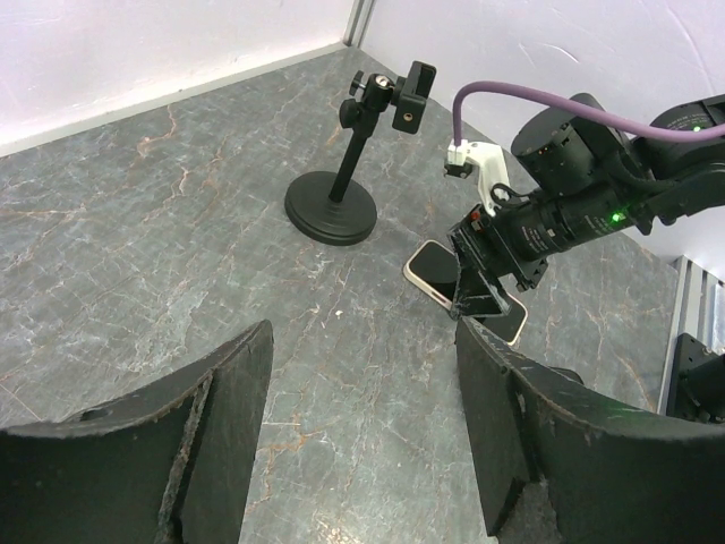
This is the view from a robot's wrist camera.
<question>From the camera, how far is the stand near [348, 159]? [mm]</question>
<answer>479</answer>
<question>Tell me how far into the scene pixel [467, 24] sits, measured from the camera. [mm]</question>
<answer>750</answer>
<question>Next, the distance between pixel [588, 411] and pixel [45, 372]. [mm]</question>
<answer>387</answer>
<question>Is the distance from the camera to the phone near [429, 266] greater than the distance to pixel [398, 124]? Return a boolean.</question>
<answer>true</answer>
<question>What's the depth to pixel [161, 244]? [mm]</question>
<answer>436</answer>
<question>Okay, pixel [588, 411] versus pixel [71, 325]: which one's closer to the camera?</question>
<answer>pixel [588, 411]</answer>
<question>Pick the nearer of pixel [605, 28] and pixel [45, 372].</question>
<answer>pixel [45, 372]</answer>
